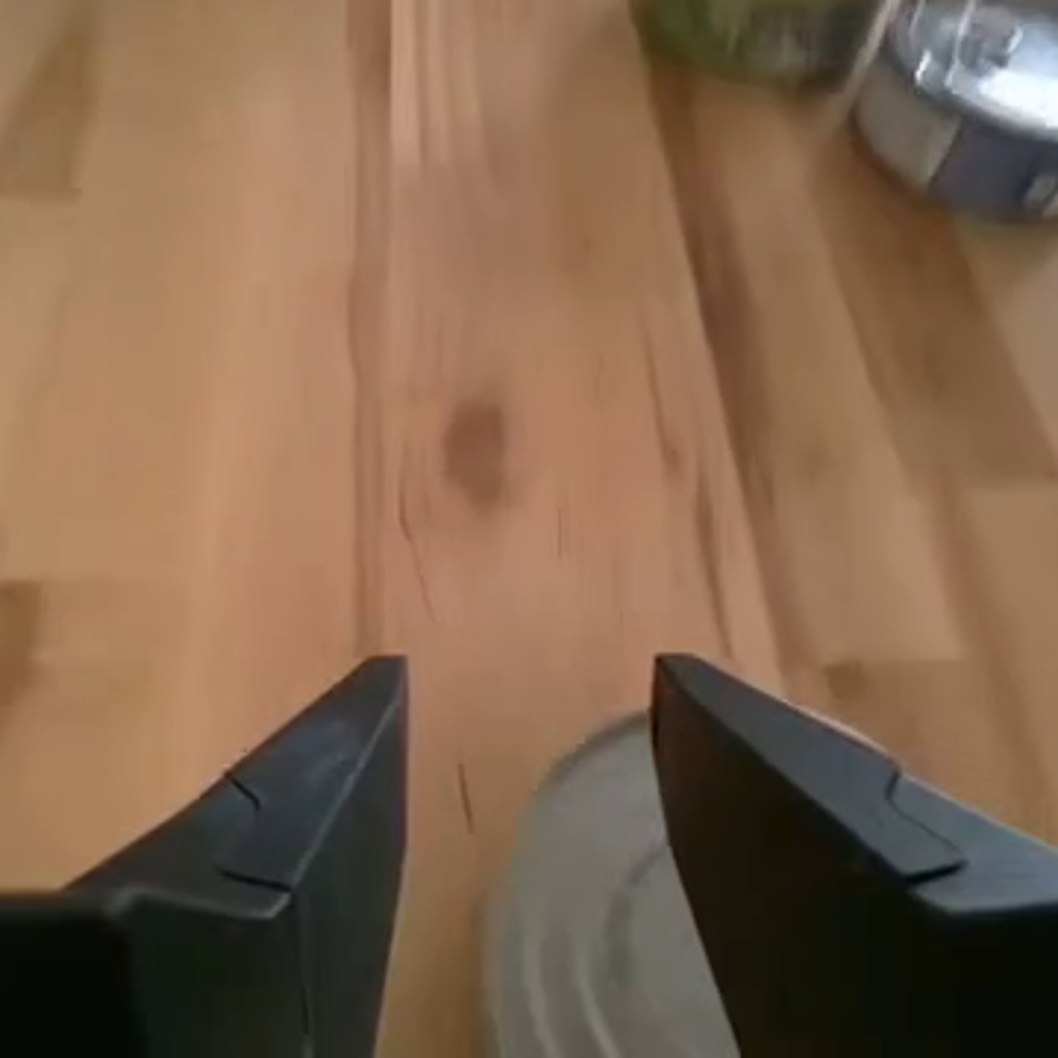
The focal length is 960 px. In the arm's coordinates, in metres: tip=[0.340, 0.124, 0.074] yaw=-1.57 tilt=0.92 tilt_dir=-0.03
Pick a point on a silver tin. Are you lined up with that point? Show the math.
Silver tin: at (1018, 86)
Spot straight below the gripper: (493, 874)
Error right in the image ≈ 0.159 m
Error up in the image ≈ 0.222 m
Image right, in the arm's axes = (cos(yaw), sin(yaw)) = (cos(-1.57), sin(-1.57)) = (0.001, -1.000)
Image up, in the arm's axes = (-sin(yaw), cos(yaw)) = (1.000, 0.001)
Move = error right × image right + error up × image up = 0.159 × (0.001, -1.000) + 0.222 × (1.000, 0.001) = (0.222, -0.159) m
New position = tip + move = (0.340, 0.124) + (0.222, -0.159) = (0.562, -0.035) m
Length of the move = √(0.222² + (-0.159)²) = 0.273 m
Lined up (within 0.02 m)? 0.273 ≥ 0.02, so no
